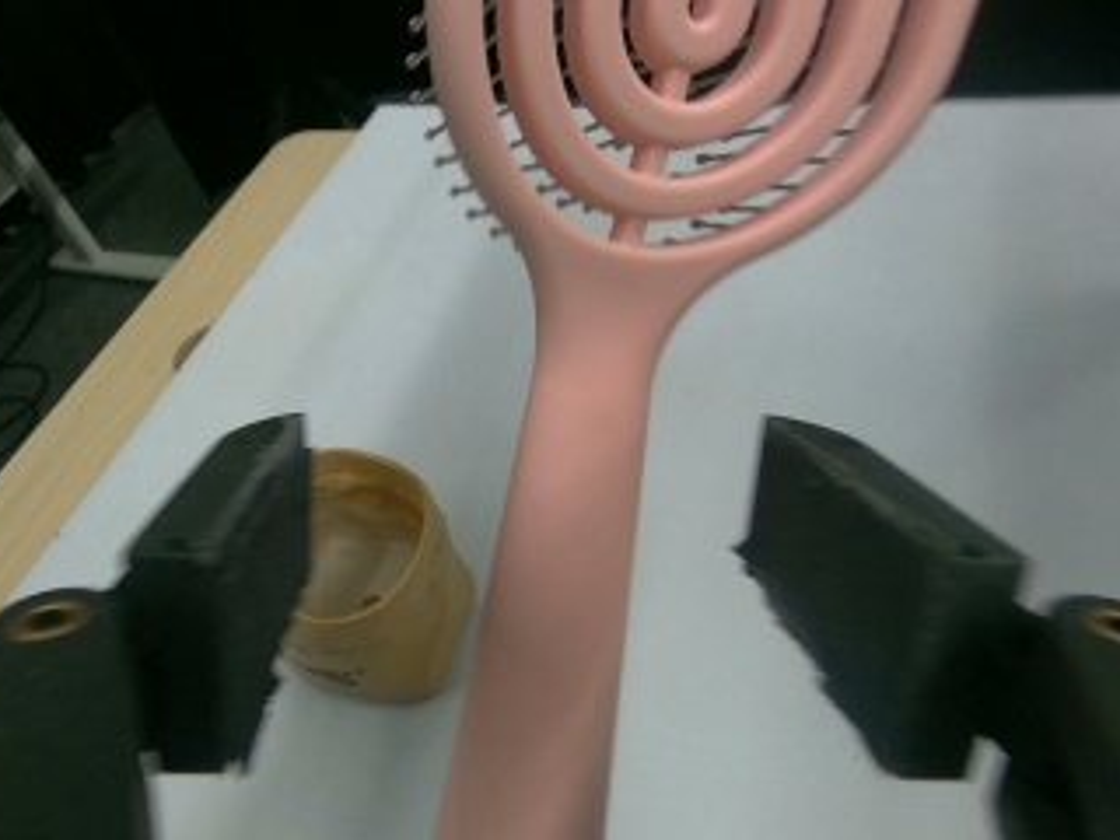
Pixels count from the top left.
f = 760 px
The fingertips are 194 mm off the table.
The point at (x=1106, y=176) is 0 mm above the table.
